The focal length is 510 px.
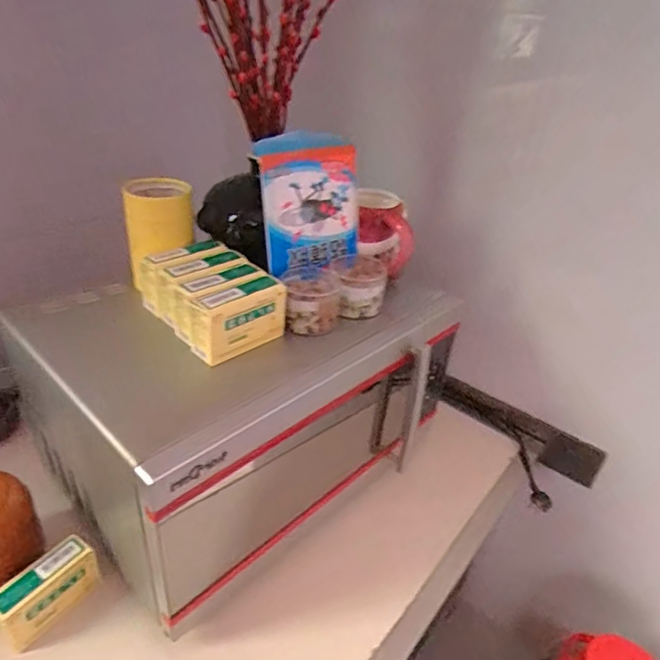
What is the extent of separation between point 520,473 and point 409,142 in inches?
24.13

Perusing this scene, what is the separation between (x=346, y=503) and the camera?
755 mm

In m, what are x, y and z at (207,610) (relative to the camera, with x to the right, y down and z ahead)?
(-0.148, 0.338, 0.620)

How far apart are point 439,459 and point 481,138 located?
58.6cm

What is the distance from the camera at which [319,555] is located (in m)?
0.692

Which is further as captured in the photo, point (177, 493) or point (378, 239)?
point (378, 239)

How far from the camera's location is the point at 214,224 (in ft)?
2.222

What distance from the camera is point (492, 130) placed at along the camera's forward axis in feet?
3.114

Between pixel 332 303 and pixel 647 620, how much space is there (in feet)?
3.145

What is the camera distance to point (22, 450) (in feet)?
2.670

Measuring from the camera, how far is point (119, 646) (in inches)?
23.30

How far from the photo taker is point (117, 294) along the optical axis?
0.712 meters

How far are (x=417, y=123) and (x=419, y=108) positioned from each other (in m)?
0.026

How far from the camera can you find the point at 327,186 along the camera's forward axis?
2.171 ft

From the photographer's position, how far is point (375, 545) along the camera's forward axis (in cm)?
71.2

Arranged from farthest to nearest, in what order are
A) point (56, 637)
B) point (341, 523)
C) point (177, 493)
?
point (341, 523)
point (56, 637)
point (177, 493)

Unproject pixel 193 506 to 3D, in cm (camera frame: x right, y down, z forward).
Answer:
(-20.0, 25.9, 75.6)

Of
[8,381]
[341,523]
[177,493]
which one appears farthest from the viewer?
[8,381]

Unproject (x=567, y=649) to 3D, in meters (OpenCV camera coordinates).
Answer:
(0.402, 0.541, 0.870)

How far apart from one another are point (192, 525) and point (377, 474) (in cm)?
28.7

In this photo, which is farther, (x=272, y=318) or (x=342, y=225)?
(x=342, y=225)

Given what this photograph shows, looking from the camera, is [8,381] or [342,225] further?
[8,381]

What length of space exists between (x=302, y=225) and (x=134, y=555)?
0.450 meters
